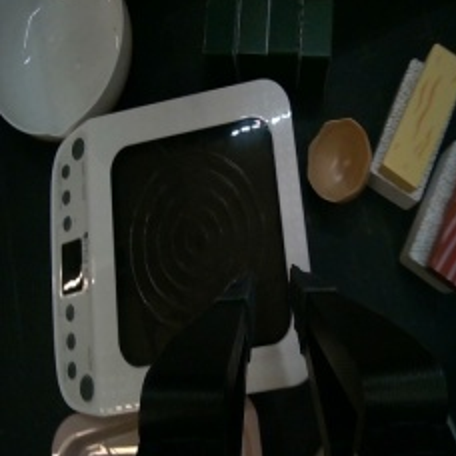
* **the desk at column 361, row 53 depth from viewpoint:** 0.265 meters.
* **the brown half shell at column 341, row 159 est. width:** 0.044 meters.
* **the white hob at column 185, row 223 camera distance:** 0.224 meters.
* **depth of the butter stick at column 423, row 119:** 0.219 meters.
